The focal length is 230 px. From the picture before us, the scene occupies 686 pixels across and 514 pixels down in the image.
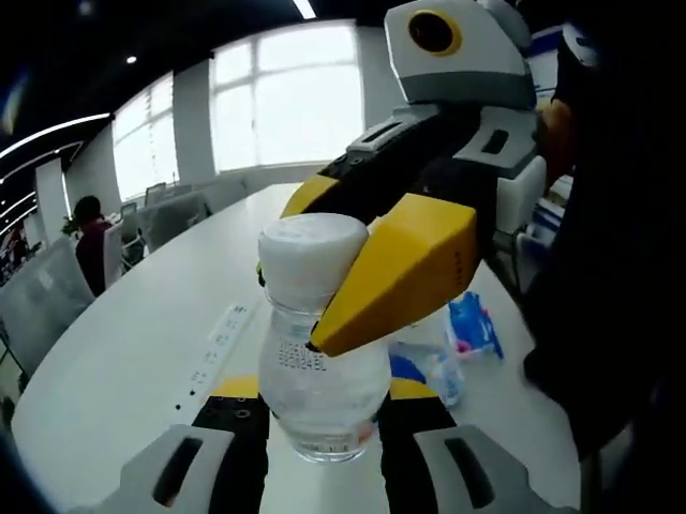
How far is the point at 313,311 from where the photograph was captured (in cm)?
6.1

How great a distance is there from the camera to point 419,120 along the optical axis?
0.267 ft

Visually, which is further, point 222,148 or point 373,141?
point 222,148

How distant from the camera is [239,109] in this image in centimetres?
211.9

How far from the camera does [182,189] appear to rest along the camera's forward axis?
2.018 meters

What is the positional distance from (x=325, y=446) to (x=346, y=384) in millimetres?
45

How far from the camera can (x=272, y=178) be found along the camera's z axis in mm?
2511

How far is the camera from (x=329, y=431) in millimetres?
75

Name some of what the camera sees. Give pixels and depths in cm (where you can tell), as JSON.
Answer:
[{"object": "clear water bottle", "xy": [322, 391]}, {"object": "white table", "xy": [129, 364]}, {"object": "white cap", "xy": [311, 248], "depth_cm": 5.4}, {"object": "blue packet", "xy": [474, 327], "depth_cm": 32.4}, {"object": "white power strip", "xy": [220, 334], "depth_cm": 36.7}]

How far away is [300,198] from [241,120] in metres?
3.026

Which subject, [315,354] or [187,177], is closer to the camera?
[315,354]

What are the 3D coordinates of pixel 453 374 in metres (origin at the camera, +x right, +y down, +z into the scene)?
(0.164, 0.145, 0.262)

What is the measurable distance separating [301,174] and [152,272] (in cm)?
218.6

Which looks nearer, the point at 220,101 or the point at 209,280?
the point at 209,280

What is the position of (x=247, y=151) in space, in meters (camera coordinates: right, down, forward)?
(-1.106, -1.474, 2.396)

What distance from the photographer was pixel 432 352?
31.8 cm

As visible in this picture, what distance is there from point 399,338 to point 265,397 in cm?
30.9

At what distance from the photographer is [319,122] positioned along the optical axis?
2.135m
